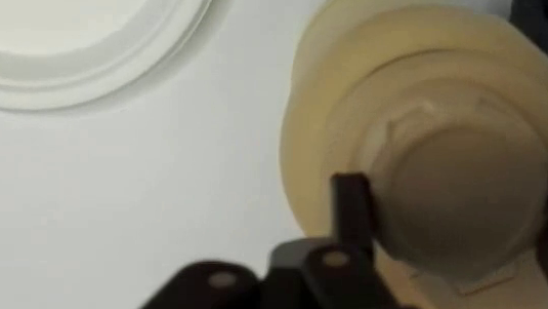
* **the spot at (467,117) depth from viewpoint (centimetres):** 14.9
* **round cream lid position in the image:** (463,189)
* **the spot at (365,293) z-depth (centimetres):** 11.6
